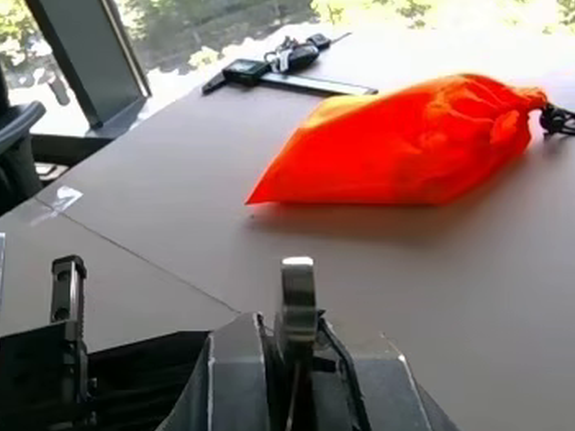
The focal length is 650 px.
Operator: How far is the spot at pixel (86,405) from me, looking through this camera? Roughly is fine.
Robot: Roughly 20 centimeters.
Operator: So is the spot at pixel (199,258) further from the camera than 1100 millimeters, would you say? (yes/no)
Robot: no
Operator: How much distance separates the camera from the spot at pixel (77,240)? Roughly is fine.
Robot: 59 centimeters.
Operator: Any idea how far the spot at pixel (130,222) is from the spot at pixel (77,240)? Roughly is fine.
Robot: It comes to 5 centimeters.
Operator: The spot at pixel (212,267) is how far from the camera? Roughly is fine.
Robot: Maybe 48 centimeters.
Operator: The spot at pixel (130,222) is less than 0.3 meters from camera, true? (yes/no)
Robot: no
